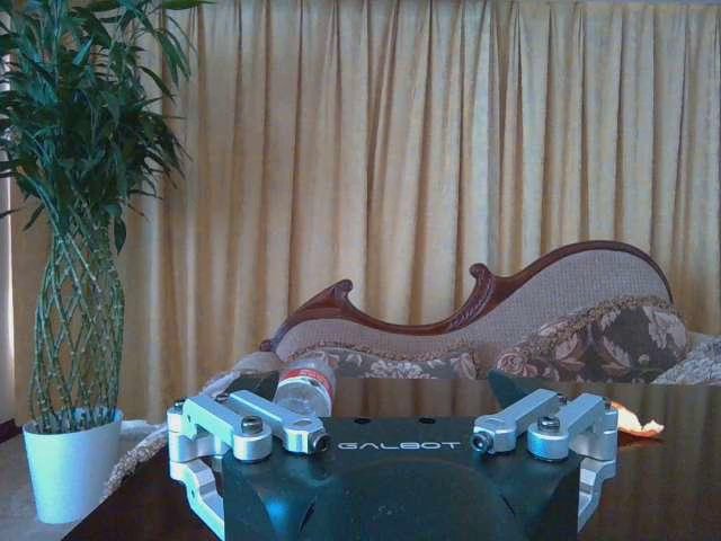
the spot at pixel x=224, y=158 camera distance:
2.34 meters.
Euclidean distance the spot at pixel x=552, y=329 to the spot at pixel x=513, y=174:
1.07 meters.
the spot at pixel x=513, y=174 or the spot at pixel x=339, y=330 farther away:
The spot at pixel x=513, y=174.
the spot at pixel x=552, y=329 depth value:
1.61 meters.
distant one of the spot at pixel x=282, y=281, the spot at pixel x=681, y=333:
The spot at pixel x=282, y=281.
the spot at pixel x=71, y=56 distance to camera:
1.75 meters.
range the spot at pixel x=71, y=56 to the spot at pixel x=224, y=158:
0.77 meters.
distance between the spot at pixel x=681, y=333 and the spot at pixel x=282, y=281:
1.76 meters.
